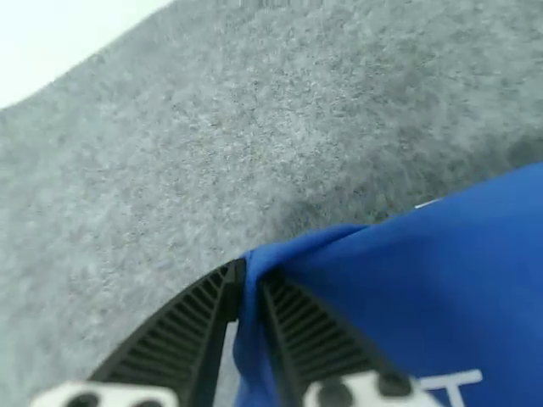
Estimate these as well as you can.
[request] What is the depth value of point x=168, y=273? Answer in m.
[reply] 0.192 m
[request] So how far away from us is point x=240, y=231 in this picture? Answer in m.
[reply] 0.188 m
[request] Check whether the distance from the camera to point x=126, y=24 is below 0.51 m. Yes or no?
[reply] yes
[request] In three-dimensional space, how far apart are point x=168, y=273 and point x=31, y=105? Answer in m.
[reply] 0.164 m
